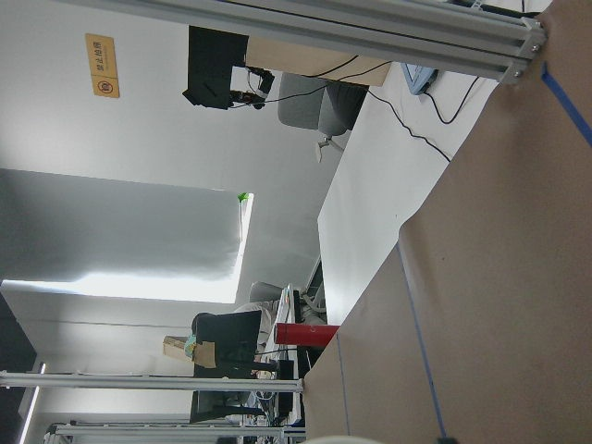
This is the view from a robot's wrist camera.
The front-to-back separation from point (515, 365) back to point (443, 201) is eighteen centimetres.
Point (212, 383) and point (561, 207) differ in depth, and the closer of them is point (561, 207).
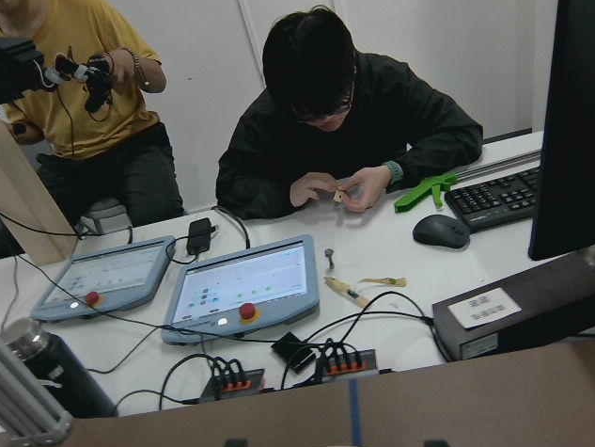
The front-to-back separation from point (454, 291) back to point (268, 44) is fifteen centimetres.
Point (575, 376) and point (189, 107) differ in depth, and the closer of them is point (575, 376).
